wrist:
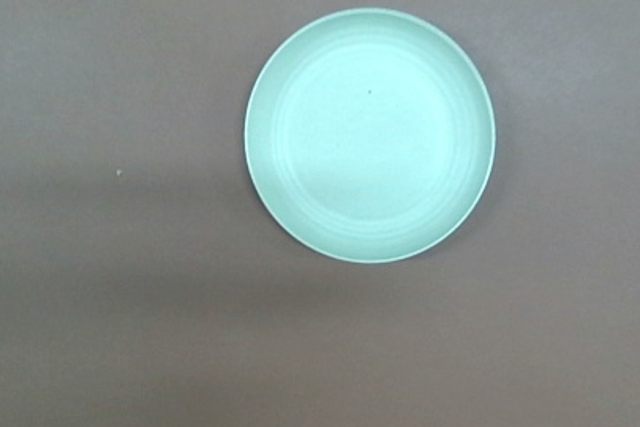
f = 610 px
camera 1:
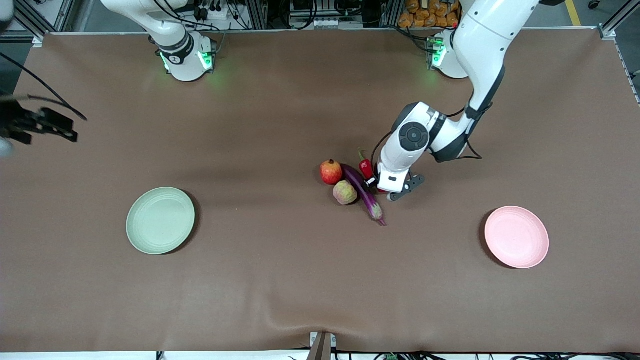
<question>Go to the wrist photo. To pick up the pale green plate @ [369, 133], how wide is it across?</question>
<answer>0.227 m</answer>
